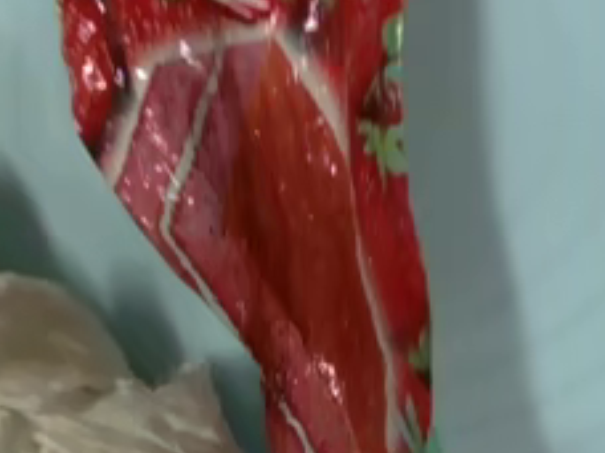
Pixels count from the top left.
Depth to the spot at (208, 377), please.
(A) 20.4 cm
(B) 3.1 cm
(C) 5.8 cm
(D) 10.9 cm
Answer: D
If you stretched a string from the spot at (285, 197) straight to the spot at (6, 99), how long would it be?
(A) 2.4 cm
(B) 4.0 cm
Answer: B
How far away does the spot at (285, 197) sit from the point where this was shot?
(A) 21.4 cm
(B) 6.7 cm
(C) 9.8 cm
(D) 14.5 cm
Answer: C
